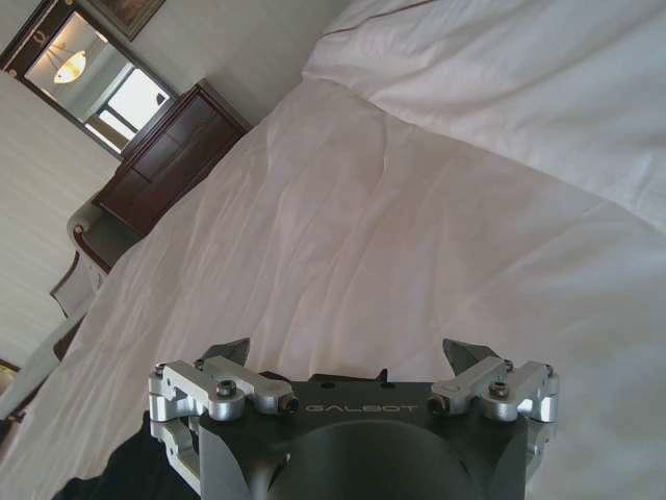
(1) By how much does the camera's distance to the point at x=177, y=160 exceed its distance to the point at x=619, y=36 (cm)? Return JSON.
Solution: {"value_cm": 260.9}
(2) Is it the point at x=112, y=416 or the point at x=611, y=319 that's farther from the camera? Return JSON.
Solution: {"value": "point at x=112, y=416"}
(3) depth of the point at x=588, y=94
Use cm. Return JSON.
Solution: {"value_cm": 25.6}
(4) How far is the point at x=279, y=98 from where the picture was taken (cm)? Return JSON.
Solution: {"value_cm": 322.8}
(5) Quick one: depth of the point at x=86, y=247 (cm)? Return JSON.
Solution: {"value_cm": 275.3}
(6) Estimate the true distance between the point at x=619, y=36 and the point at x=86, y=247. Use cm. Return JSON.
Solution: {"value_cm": 309.7}
